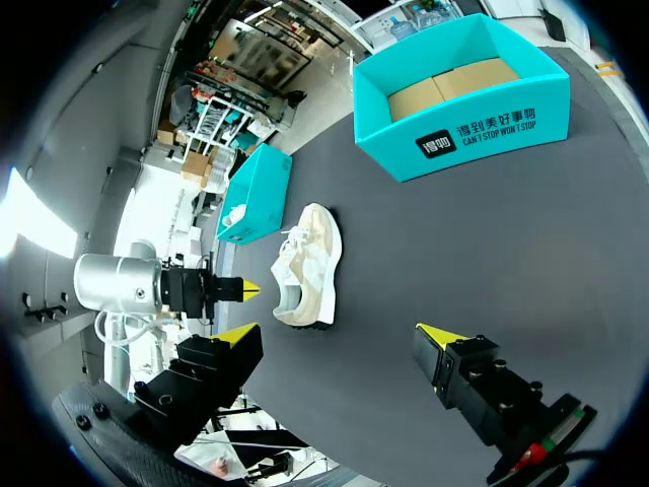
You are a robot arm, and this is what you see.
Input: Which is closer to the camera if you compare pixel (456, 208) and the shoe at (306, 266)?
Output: pixel (456, 208)
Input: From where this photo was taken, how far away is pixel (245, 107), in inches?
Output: 101.1 inches
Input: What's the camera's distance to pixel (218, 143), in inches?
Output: 130.5 inches
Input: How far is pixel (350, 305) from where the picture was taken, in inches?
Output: 16.7 inches
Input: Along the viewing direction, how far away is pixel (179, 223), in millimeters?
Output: 3776 millimeters
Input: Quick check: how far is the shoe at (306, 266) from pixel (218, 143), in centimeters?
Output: 425.1 centimeters
